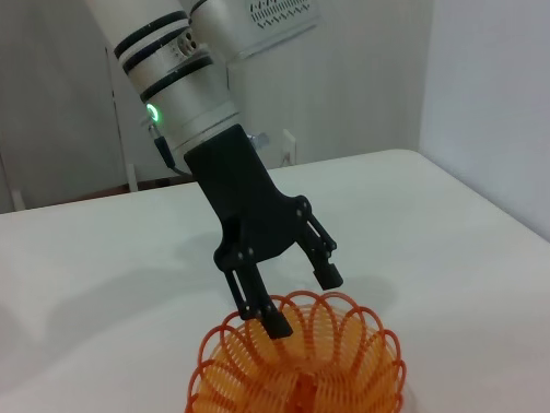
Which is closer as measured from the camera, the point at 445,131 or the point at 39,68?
the point at 445,131

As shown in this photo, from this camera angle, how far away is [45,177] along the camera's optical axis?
2038mm

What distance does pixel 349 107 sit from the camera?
4.411 ft

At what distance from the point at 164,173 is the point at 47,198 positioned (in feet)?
1.243

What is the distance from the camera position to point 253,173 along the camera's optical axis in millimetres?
436

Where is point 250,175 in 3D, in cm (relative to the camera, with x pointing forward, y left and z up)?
(43.6, 1.6, 2.1)

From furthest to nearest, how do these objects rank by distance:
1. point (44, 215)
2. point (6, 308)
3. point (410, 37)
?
point (410, 37), point (44, 215), point (6, 308)

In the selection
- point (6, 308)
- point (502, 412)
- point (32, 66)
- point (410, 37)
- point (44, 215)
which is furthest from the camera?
point (32, 66)

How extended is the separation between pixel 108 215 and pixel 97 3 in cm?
36.9

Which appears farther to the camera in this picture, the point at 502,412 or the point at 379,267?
the point at 379,267

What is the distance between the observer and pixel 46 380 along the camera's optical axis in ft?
1.674

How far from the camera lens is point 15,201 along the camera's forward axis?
202.1cm

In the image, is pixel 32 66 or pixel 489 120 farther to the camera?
pixel 32 66

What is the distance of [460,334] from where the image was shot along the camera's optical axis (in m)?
0.564

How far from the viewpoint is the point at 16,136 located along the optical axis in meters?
1.936

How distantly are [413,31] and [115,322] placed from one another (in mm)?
708

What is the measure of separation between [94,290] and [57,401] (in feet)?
0.463

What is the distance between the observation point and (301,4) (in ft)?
1.366

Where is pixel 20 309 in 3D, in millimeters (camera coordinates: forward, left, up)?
(589, 228, -92)

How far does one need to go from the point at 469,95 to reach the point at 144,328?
1.537 feet

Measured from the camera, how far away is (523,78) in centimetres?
69.8

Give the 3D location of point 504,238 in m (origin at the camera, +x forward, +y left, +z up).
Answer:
(0.703, -0.240, -0.034)

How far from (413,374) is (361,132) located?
33.02 inches
